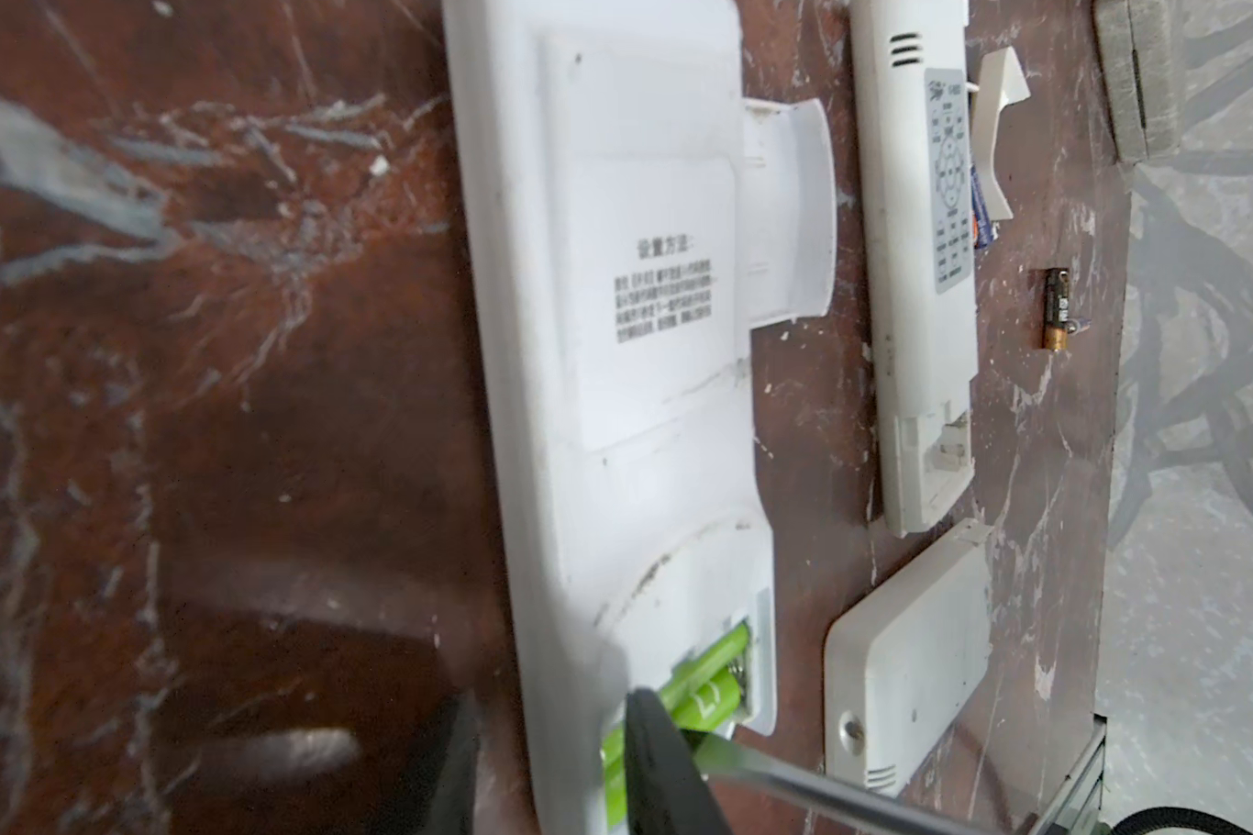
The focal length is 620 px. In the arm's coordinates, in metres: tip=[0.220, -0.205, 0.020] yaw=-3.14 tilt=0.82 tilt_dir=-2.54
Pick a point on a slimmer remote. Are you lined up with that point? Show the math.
Slimmer remote: at (914, 283)
Spot straight below the gripper: (533, 723)
Gap right in the picture: about 0.139 m
Gap up in the picture: about 0.073 m
Picture right, in the arm's axes = (cos(yaw), sin(yaw)) = (cos(-3.14), sin(-3.14)) = (-1.000, -0.002)
Picture up, in the arm's axes = (-sin(yaw), cos(yaw)) = (0.002, -1.000)
Move = gap right * picture right + gap up * picture up = 0.139 * (-1.000, -0.002) + 0.073 * (0.002, -1.000) = (-0.139, -0.073) m
Target = tip + move = (0.220, -0.205) + (-0.139, -0.073) = (0.081, -0.278) m
Distance to move = sqrt((-0.139)^2 + (-0.073)^2) = 0.157 m
Lined up (within 0.02 m)? 0.157 >= 0.02, so no
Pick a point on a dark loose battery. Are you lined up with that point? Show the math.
Dark loose battery: at (1056, 310)
Spot straight below the gripper: (533, 723)
Gap right in the picture: about 0.380 m
Gap up in the picture: about 0.075 m
Picture right, in the arm's axes = (cos(yaw), sin(yaw)) = (cos(-3.14), sin(-3.14)) = (-1.000, -0.002)
Picture up, in the arm's axes = (-sin(yaw), cos(yaw)) = (0.002, -1.000)
Move = gap right * picture right + gap up * picture up = 0.380 * (-1.000, -0.002) + 0.075 * (0.002, -1.000) = (-0.380, -0.076) m
Target = tip + move = (0.220, -0.205) + (-0.380, -0.076) = (-0.160, -0.281) m
Distance to move = sqrt((-0.380)^2 + (-0.076)^2) = 0.388 m
Lined up (within 0.02 m)? 0.388 >= 0.02, so no
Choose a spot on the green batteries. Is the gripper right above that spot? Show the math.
Green batteries: at (707, 691)
Spot straight below the gripper: (533, 723)
Gap right in the picture: about 0.037 m
Gap up in the picture: about -0.005 m (measured in the arm's xy plane; from this camera angle, the point appears above the landing spot)
Picture right, in the arm's axes = (cos(yaw), sin(yaw)) = (cos(-3.14), sin(-3.14)) = (-1.000, -0.002)
Picture up, in the arm's axes = (-sin(yaw), cos(yaw)) = (0.002, -1.000)
Move = gap right * picture right + gap up * picture up = 0.037 * (-1.000, -0.002) + (-0.005) * (0.002, -1.000) = (-0.037, 0.005) m
Target = tip + move = (0.220, -0.205) + (-0.037, 0.005) = (0.183, -0.200) m
Distance to move = sqrt((-0.037)^2 + 0.005^2) = 0.037 m
Lined up (within 0.02 m)? 0.037 >= 0.02, so no
